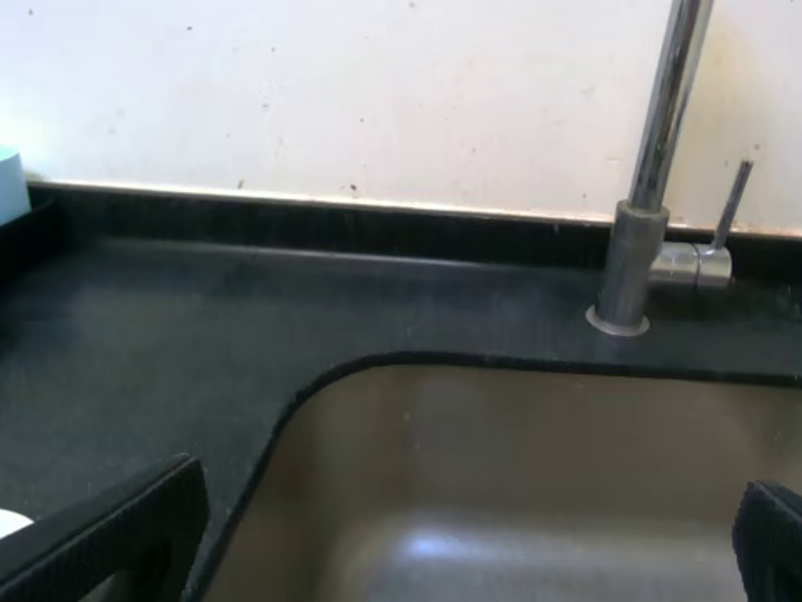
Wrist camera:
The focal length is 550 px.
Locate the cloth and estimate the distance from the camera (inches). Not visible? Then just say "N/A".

N/A

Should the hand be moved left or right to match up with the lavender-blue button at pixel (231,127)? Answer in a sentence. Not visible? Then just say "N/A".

N/A

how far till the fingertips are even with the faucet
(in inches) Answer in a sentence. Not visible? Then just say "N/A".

The faucet is 11.8 inches ahead.

